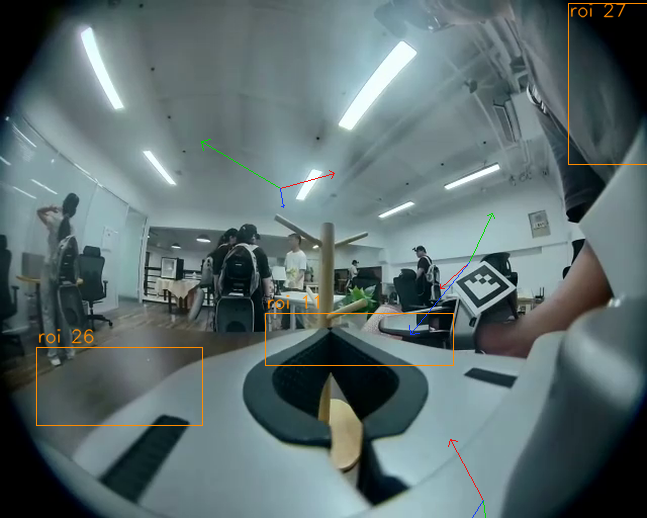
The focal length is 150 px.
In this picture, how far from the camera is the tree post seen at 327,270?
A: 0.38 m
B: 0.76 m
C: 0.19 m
C
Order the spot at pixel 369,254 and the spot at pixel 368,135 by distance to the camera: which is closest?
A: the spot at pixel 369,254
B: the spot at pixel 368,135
B
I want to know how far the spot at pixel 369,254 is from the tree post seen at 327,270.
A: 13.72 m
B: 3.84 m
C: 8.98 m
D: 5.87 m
D
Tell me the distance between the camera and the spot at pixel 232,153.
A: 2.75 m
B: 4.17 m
A
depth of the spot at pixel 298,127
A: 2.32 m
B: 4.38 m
A
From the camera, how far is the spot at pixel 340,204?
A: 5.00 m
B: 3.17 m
A
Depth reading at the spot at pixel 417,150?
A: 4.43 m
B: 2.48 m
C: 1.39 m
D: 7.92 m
B
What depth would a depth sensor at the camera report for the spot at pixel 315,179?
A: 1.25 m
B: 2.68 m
B
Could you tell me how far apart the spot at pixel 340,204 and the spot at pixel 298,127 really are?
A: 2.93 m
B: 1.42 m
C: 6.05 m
A
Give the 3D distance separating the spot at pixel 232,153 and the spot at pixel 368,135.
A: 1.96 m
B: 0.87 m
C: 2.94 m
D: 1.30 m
C
